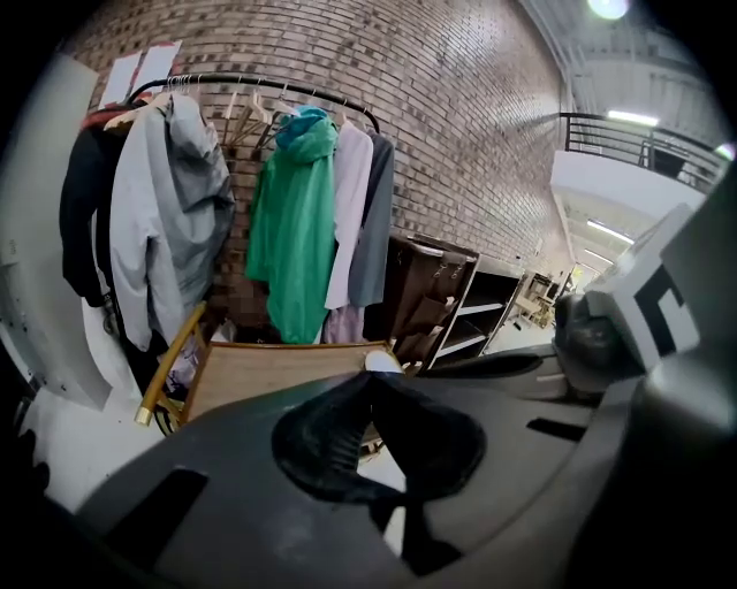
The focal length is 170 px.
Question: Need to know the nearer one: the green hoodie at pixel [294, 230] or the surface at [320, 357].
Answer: the green hoodie at pixel [294, 230]

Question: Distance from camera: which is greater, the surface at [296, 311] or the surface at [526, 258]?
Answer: the surface at [526, 258]

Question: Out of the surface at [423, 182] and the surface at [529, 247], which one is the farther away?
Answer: the surface at [529, 247]

